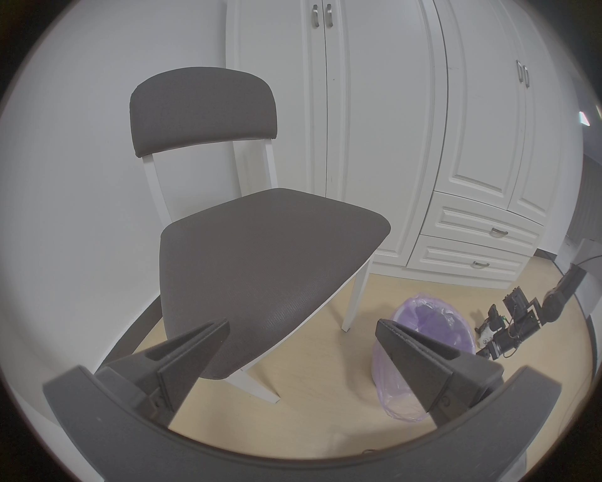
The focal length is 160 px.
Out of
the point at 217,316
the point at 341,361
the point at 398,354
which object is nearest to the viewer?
the point at 398,354

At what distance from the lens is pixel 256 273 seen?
0.600 feet

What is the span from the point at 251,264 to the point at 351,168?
50.2 cm

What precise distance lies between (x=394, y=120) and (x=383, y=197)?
26.9cm

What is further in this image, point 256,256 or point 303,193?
point 303,193

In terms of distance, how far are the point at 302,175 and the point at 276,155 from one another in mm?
132

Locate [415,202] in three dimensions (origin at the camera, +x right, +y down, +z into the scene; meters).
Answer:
(0.427, -0.143, 0.515)

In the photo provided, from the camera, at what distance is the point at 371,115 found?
41.1 centimetres

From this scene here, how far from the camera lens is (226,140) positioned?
36.0 cm

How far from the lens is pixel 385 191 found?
534 mm

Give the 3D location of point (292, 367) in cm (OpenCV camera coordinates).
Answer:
(-2.6, 39.6, 43.0)

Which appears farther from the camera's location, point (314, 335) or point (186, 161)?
point (186, 161)

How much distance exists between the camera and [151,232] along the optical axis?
501mm

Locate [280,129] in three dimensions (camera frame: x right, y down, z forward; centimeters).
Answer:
(-7.4, -41.2, 52.2)

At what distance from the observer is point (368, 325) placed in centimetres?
54.0

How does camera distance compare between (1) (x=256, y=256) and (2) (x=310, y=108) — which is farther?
(2) (x=310, y=108)

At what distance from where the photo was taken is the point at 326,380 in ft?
1.286

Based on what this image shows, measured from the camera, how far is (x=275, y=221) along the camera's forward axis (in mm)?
290

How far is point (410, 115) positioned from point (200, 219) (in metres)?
0.665

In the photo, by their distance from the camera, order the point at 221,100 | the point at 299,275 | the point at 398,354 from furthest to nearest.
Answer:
1. the point at 221,100
2. the point at 299,275
3. the point at 398,354

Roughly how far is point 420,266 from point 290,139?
0.780 meters

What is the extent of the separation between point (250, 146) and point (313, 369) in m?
0.834

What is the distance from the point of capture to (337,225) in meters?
0.271
